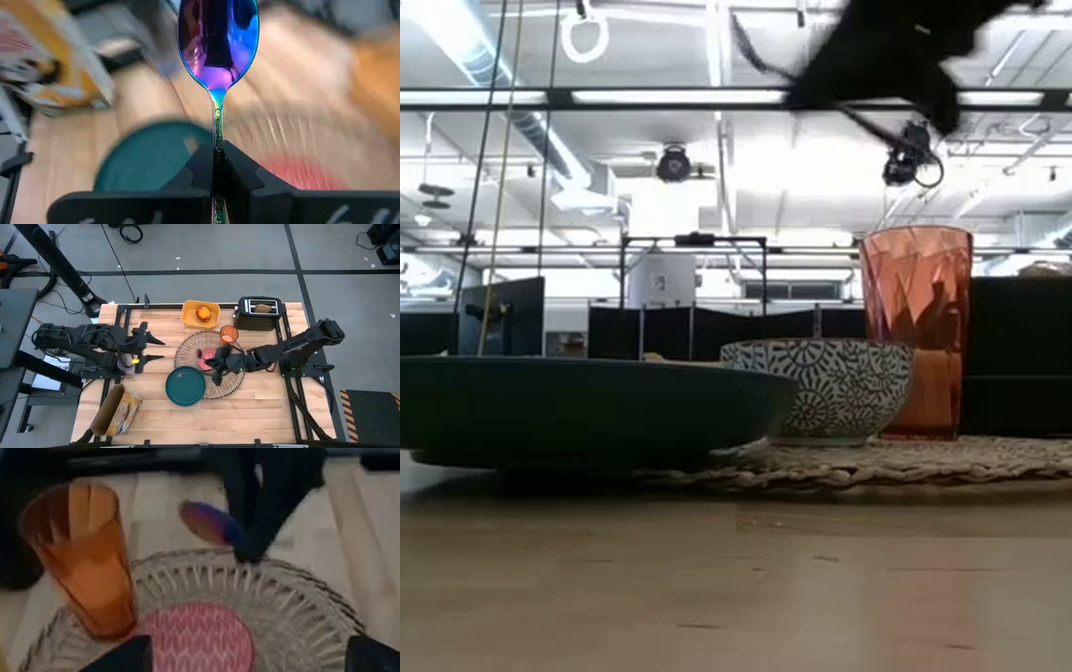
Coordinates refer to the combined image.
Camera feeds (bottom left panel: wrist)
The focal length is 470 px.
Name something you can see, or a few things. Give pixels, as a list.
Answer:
- spoon (211,521)

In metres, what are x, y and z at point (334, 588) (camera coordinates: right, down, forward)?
(0.157, 0.033, 0.545)

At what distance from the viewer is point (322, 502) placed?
2.165ft

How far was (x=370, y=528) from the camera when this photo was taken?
61.0 cm

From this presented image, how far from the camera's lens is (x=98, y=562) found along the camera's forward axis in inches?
17.26

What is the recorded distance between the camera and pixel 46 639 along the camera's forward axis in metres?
0.54

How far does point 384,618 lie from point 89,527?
0.33 meters

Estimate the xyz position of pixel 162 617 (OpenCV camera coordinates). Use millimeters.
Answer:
(-37, 57, 465)

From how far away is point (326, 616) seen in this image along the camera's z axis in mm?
512

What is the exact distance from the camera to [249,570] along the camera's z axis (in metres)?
0.57

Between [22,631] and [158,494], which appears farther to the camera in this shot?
[158,494]

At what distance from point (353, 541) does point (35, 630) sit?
0.41m

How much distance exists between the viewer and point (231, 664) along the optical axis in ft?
1.37

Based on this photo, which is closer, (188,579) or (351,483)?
(188,579)

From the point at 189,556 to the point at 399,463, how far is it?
0.33 m

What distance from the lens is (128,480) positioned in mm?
746

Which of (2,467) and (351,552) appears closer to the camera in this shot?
(2,467)

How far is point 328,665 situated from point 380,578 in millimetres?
143
